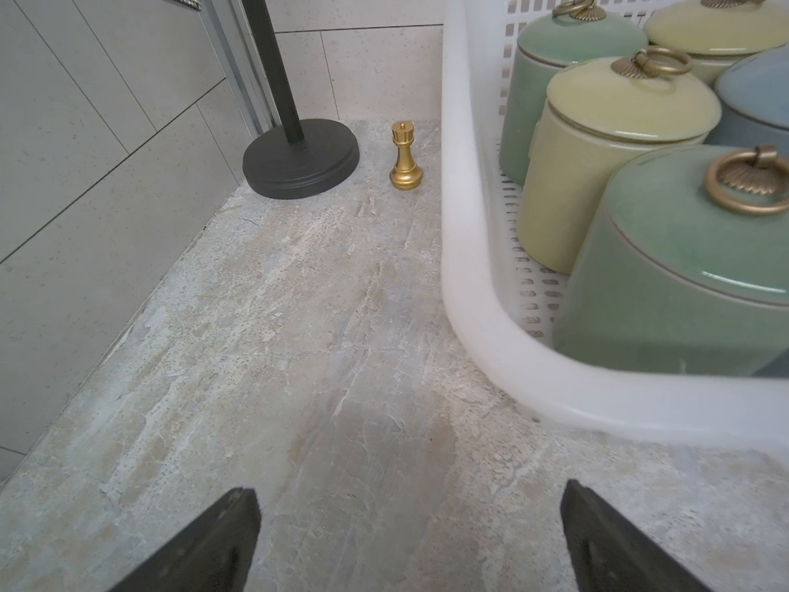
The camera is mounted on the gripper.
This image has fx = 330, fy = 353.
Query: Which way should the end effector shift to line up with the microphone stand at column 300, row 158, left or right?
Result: The lateral correction needed for the microphone stand at column 300, row 158 is to the left.
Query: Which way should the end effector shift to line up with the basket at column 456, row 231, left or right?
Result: The lateral correction needed for the basket at column 456, row 231 is to the right.
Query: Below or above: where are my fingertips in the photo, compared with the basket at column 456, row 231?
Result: In the photo, the fingertips are below the basket at column 456, row 231.
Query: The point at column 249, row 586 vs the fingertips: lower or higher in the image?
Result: In the image, the point at column 249, row 586 appears lower than the fingertips.
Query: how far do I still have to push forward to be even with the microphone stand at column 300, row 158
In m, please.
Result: Ignoring sideways offset, the microphone stand at column 300, row 158 is ahead of the fingertips along the approach axis by 0.268 meters.
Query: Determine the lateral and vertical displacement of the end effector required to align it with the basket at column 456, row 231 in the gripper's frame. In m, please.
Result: To line the gripper up with the basket at column 456, row 231 in its own frame, it should move 0.013 meters right and 0.063 meters up.
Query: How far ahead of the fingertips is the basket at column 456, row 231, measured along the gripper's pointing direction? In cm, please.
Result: In the gripper's forward direction, the gap from the tips to the basket at column 456, row 231 measures 3.4 centimeters.
